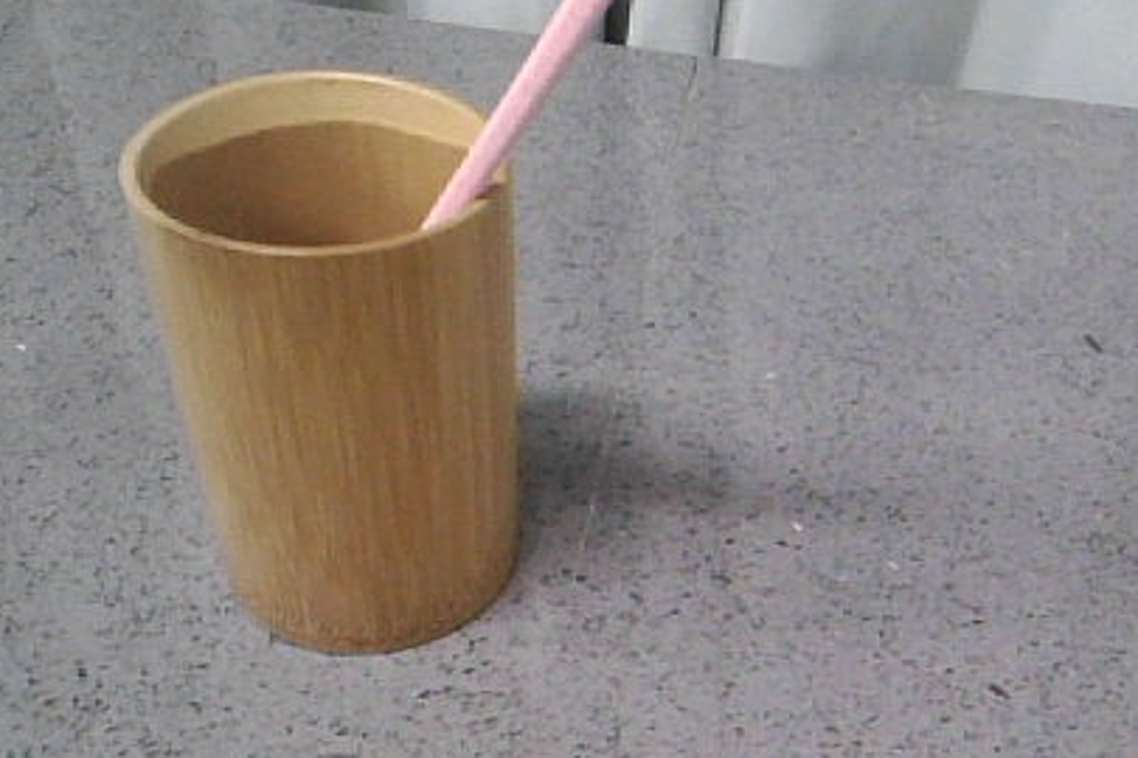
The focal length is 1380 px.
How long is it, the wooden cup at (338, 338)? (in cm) 14.6
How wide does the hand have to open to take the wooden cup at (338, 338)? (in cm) 7.9
